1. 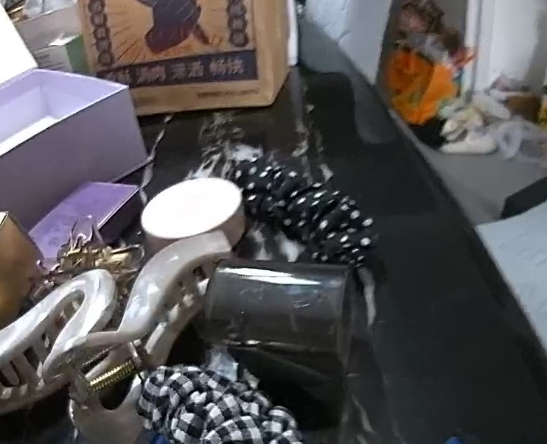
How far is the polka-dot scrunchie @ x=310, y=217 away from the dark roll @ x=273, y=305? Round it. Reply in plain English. Roughly 8 cm in a straight line.
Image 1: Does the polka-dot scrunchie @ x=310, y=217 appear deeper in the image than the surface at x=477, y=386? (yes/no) Yes.
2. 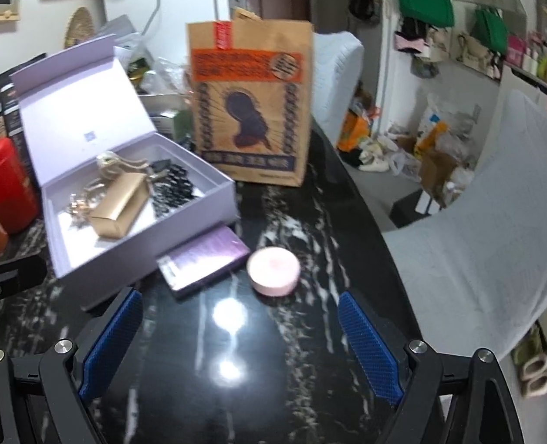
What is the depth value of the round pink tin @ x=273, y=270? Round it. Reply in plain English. About 26 cm from the camera.
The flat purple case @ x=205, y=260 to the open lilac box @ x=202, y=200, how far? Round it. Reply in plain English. Just about 7 cm.
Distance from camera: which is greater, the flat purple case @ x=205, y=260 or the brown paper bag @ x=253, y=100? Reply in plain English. I'd go with the brown paper bag.
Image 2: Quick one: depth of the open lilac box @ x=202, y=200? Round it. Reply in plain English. The camera is 28 cm from the open lilac box @ x=202, y=200.
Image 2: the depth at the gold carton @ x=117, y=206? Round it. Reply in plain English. 30 cm from the camera.
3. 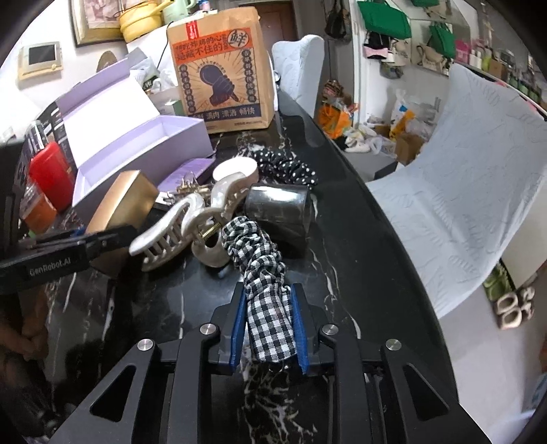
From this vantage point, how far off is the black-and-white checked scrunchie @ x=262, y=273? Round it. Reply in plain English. I'd say 11 cm.
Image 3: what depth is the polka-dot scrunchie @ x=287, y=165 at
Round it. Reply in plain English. About 21 cm.
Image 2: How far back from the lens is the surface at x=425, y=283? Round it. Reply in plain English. 57 cm from the camera.
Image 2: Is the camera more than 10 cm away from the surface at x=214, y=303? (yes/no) Yes.
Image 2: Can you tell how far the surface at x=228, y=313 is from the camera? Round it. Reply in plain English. Looks like 24 cm.
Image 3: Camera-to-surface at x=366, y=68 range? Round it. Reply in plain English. Around 127 cm.
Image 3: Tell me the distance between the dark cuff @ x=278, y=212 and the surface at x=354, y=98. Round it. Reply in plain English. Around 205 cm, point to point.
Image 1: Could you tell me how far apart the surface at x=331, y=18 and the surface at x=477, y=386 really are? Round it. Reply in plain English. Close to 59 cm.
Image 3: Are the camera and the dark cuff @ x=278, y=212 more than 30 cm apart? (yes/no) No.
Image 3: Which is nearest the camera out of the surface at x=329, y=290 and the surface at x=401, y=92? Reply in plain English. The surface at x=329, y=290 is closer.
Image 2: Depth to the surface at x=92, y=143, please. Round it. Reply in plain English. It's 35 cm away.
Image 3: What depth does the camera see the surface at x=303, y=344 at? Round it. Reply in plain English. Looks like 7 cm.
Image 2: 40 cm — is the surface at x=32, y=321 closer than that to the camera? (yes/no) Yes.
